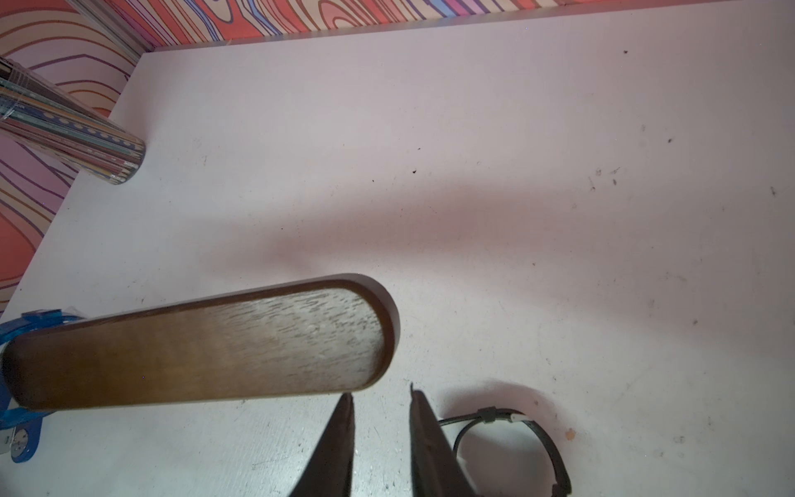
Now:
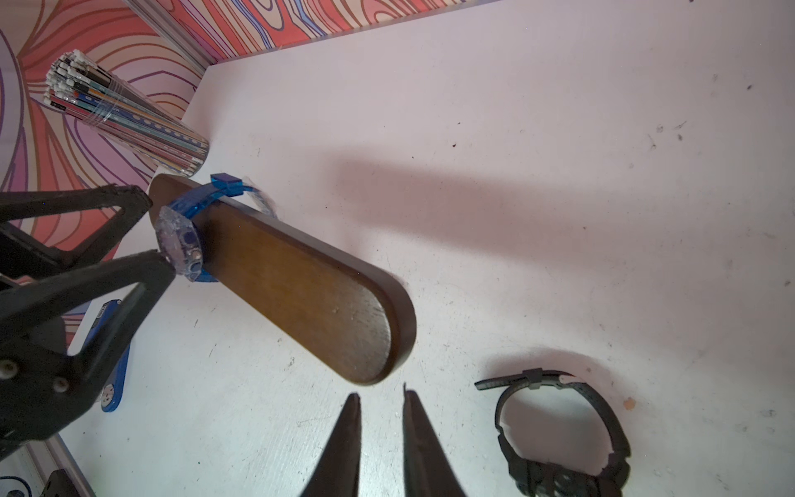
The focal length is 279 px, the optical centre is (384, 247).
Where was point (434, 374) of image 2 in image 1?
[395, 409]
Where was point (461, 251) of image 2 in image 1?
[421, 283]
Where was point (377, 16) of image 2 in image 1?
[336, 22]
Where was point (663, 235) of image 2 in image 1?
[600, 275]
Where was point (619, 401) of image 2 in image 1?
[561, 432]
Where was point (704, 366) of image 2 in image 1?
[630, 398]
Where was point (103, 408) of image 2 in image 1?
[14, 458]
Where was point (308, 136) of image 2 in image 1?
[261, 148]
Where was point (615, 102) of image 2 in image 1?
[561, 142]
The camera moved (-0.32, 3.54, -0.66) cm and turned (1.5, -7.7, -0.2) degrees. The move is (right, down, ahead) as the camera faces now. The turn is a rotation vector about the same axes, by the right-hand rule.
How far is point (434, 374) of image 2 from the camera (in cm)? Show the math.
In image 1: (395, 409)
Lens distortion: small, but non-square pixels can throw off triangulation
Estimated depth ≈ 24.3 cm
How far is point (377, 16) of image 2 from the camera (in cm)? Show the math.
In image 1: (336, 22)
Lens distortion: small, but non-square pixels can throw off triangulation
Estimated depth ≈ 45.7 cm
